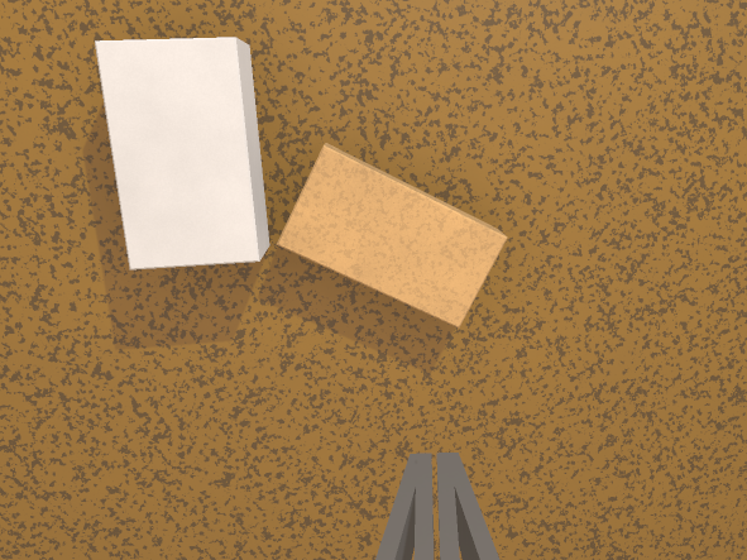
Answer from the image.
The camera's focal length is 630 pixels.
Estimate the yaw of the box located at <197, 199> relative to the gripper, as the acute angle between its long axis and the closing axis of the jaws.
approximately 89 deg

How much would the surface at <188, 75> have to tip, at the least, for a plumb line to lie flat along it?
approximately 90 deg

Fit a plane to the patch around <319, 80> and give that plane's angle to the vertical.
approximately 90 deg

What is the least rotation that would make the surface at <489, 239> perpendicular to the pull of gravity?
approximately 1 deg

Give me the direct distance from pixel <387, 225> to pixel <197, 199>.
approximately 83 millimeters

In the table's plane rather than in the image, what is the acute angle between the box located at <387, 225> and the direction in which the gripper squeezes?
approximately 29 deg

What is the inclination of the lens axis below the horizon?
approximately 75 deg

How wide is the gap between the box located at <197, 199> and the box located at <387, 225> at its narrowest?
approximately 6 millimeters

